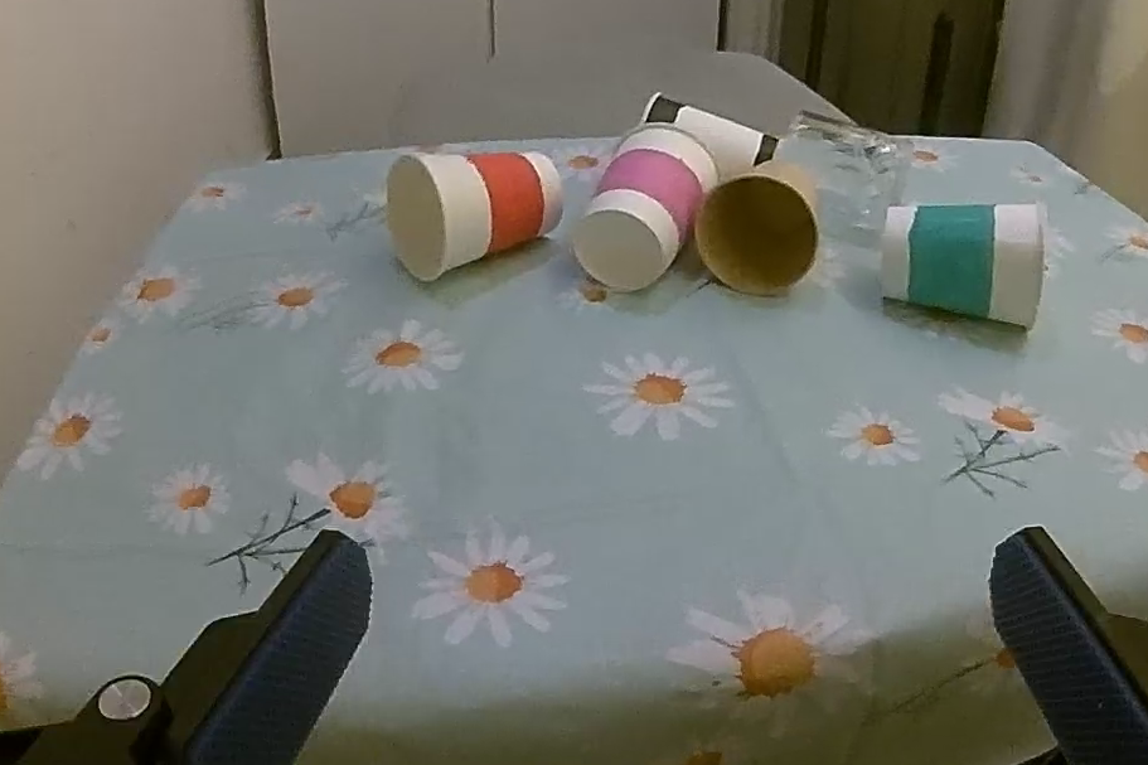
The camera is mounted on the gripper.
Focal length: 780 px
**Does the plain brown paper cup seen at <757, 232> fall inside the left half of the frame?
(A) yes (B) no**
B

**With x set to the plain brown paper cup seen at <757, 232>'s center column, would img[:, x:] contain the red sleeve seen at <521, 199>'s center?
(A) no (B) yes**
A

